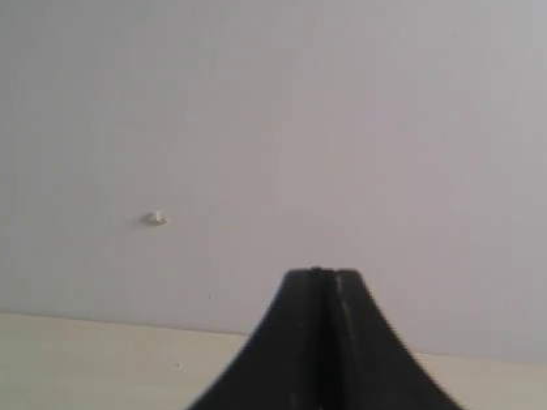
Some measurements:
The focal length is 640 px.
> Compared with the spot at (153, 393), is the spot at (471, 109) closer to the camera? Answer yes or no.
No.
> Find the depth of the spot at (405, 54). (Unit: cm)
68.5 centimeters.
> Quick one: depth of the spot at (67, 206)? (Unit: cm)
67.3 centimeters.
> What's the extra depth of the spot at (534, 334) beyond the spot at (347, 230)? (Unit: cm)
14.1 centimeters.
> The spot at (38, 244) closer than 30 centimeters to the lens? Answer yes or no.
No.
